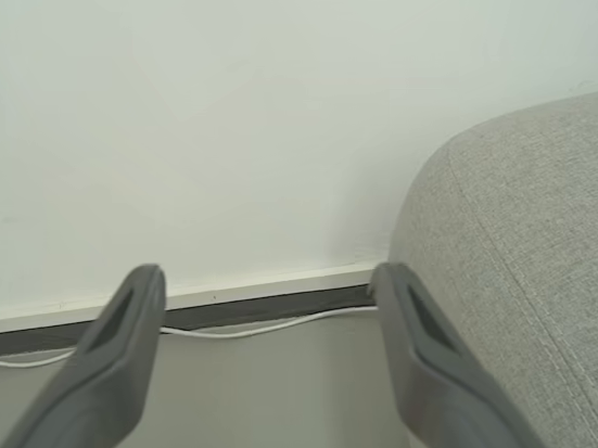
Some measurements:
For this image, is the spot at <506, 226> less than 0.1 m away from the camera?
no
In this picture, how far from the camera is the spot at <22, 112>?
0.480 m
What is the depth value of the spot at <361, 128>?
0.523 m
